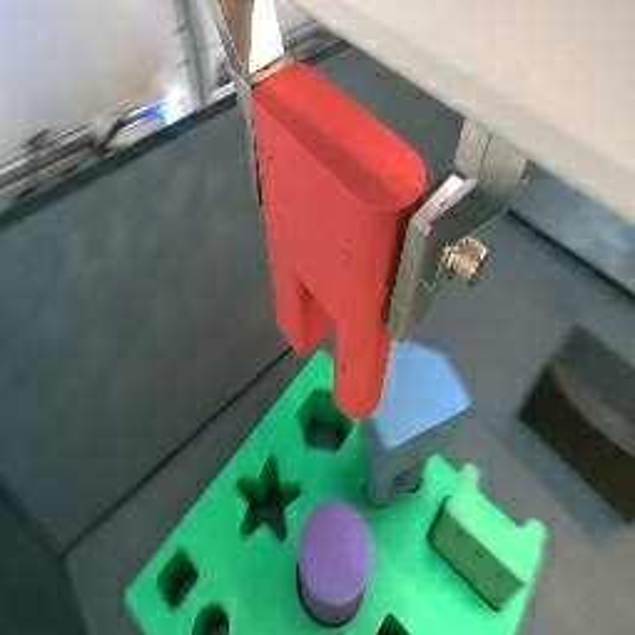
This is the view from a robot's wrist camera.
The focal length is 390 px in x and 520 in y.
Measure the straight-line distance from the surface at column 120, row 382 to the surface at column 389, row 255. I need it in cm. Approx. 32.8 cm.
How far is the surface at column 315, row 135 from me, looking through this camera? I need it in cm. Approx. 12.3 cm.
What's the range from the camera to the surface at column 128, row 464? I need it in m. Approx. 0.370 m.
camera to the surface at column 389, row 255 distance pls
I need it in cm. Approx. 12.0 cm.
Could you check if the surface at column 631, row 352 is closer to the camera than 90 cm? Yes.
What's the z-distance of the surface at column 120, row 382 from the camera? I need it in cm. Approx. 36.5 cm.
